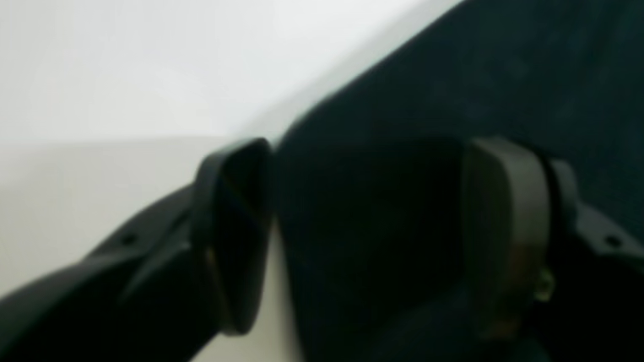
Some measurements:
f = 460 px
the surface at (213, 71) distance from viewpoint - 0.136 meters
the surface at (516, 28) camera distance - 0.126 meters
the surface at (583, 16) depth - 0.125 meters
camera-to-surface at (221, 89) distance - 0.136 meters
